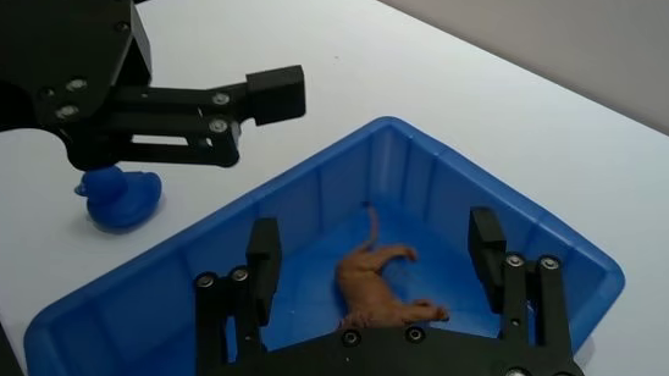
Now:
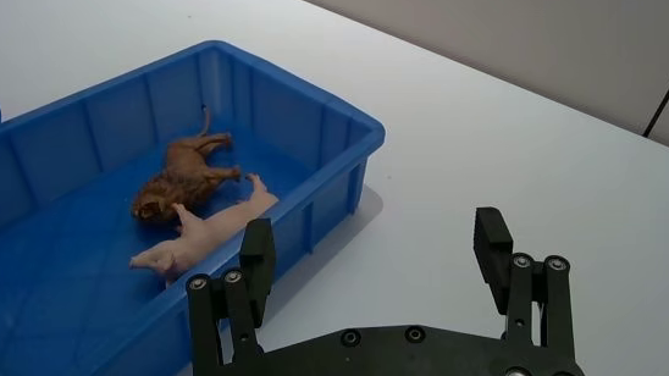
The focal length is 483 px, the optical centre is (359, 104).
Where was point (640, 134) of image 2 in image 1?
out of view
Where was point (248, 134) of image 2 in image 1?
[419, 226]
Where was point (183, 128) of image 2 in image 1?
[347, 214]
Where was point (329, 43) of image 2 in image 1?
[493, 97]
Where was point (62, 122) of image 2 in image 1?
[234, 228]
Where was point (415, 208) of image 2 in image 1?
[638, 356]
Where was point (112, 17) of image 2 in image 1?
[258, 55]
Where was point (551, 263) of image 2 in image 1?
on the gripper
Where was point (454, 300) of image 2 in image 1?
out of view
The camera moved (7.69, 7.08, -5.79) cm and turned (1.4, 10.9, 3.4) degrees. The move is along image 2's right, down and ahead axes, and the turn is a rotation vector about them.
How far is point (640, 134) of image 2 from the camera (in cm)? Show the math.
Match in image 1: out of view, so can't triangulate
Depth: about 48.3 cm
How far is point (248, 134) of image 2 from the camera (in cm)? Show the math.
Match in image 1: (419, 226)
Lens distortion: small
Without the rotation = (419, 226) rotated by (-1.4, -10.9, -3.4) degrees = (334, 237)
Parallax in y = 237 - 134 = 103 px
Pixels from centre = 237 - 104 = 133 px
Depth = (focal length * move down - pixels from centre * move ahead) / parallax = (483 * 7.08 - 133 * (-5.79)) / 103 = (3419.64 - (-770.07)) / 103 = 4189.71 / 103 = 40.7 cm
